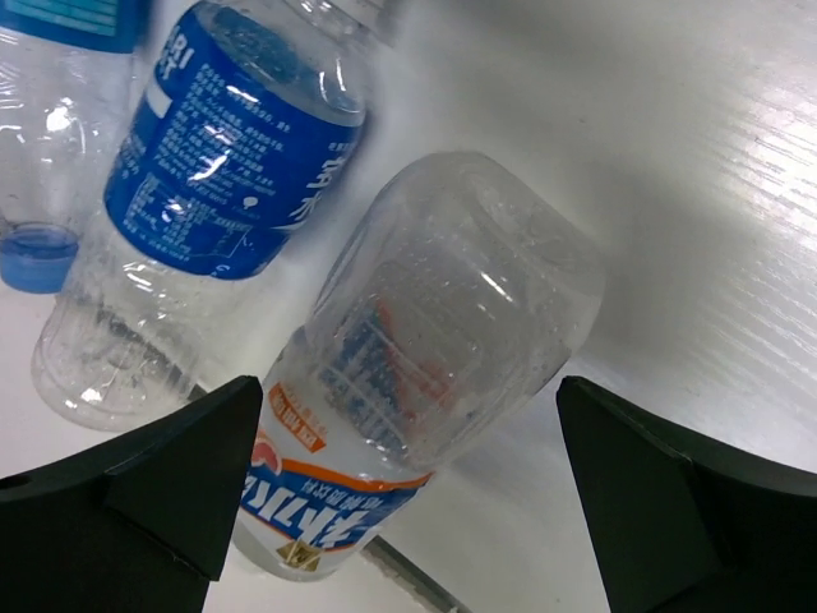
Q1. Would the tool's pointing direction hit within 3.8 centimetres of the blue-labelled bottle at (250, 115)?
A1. no

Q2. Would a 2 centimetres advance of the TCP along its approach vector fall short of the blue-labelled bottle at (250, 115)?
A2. yes

